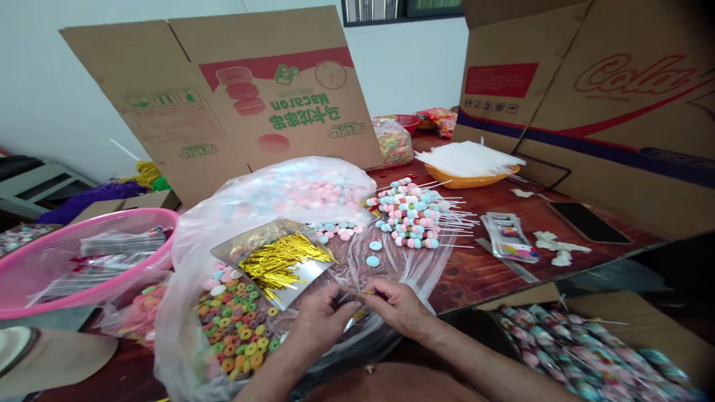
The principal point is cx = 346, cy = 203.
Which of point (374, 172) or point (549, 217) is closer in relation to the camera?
point (549, 217)

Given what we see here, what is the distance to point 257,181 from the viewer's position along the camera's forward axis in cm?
49.2

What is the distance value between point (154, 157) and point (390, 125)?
0.863 metres

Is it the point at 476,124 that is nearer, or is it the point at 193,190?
the point at 193,190

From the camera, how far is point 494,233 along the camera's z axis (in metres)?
0.402

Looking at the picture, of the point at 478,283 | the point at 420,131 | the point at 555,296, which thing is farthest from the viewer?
the point at 420,131

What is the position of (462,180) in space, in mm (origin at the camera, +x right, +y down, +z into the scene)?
(345, -89, 529)

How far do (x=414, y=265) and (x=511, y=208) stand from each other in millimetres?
369

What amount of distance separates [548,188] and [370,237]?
0.618 meters

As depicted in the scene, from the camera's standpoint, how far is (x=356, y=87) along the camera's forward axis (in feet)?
1.958

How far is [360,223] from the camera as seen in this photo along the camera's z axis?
1.552 feet

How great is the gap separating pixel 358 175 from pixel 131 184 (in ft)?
8.029

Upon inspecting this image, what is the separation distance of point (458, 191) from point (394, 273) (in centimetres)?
41.6

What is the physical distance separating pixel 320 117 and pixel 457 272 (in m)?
0.692

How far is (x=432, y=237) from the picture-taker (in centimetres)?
41.8

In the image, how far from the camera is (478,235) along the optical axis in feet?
1.418

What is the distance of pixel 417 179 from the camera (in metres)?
0.669

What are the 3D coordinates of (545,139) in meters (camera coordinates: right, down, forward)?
(0.553, -0.235, 0.493)

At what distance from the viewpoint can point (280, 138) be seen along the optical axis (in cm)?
59.6

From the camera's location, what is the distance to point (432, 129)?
1.113m

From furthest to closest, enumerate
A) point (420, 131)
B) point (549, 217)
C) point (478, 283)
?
point (420, 131)
point (549, 217)
point (478, 283)

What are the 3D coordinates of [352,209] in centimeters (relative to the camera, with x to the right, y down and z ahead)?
(1.5, 2.3, 48.3)

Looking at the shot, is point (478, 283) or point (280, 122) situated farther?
point (280, 122)
